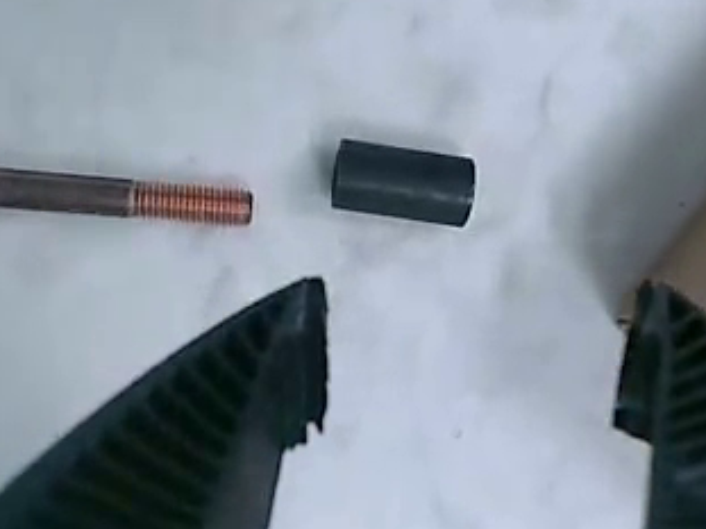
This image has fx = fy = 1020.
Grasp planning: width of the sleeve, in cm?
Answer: 1.8 cm
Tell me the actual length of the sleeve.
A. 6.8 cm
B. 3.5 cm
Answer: B.
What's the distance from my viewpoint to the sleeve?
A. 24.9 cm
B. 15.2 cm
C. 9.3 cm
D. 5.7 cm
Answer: A.
